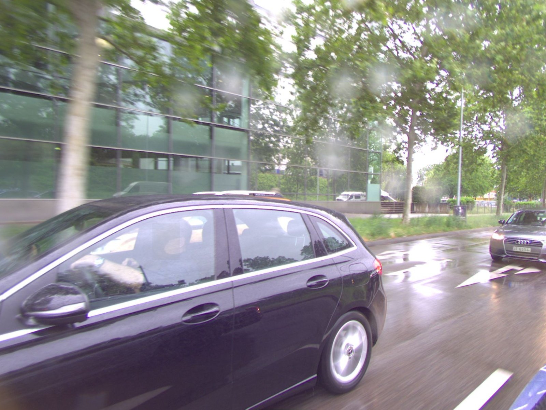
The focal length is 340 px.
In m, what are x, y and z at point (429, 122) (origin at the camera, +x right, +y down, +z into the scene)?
(7.75, -3.92, 16.63)

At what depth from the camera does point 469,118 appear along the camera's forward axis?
82.8 ft

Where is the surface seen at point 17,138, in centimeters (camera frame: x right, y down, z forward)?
(-1071, -269, 1440)

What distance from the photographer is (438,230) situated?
1556 cm

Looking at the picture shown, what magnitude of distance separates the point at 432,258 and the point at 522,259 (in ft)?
6.57

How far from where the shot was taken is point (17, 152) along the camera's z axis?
14474mm

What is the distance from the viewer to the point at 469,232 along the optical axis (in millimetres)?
16889

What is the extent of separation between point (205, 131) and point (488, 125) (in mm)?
21731

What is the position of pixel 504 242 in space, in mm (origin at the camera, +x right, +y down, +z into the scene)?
(5782, 893, 8347)

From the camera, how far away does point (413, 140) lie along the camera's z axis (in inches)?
666

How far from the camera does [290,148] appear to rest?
38519mm

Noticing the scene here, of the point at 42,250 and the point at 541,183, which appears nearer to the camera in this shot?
the point at 42,250

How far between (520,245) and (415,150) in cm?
1321

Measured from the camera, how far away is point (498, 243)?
857 cm

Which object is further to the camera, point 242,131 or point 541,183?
point 541,183

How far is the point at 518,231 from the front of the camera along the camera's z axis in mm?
8160

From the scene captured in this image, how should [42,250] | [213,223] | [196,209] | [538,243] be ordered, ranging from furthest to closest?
[538,243]
[42,250]
[213,223]
[196,209]

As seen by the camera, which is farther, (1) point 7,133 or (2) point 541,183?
(2) point 541,183

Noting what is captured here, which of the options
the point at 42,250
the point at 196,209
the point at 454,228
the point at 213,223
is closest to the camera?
the point at 196,209

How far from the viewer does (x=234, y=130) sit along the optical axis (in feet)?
83.6

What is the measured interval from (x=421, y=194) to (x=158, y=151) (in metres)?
28.6

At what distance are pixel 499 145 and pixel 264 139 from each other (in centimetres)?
1962

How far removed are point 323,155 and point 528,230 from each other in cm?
2726
